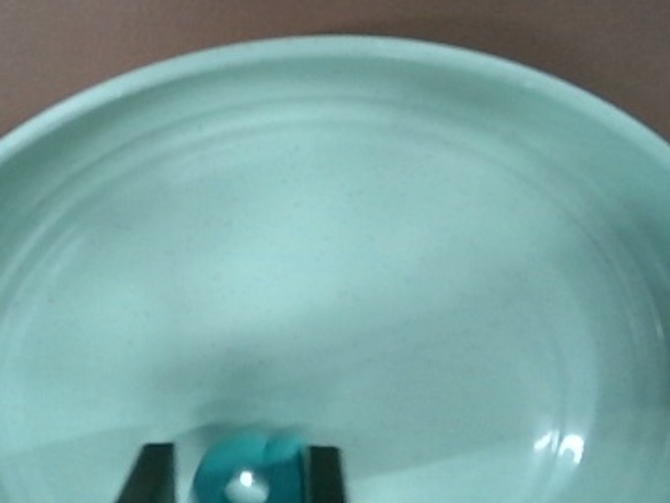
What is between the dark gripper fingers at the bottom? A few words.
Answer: A shiny teal object
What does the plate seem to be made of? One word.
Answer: Ceramic
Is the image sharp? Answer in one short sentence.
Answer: No, the image is somewhat blurry.
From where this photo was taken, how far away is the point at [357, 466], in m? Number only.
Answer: 0.180
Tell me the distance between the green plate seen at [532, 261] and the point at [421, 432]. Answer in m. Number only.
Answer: 0.050
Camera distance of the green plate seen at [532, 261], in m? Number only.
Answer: 0.159
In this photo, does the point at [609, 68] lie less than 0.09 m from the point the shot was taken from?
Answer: no
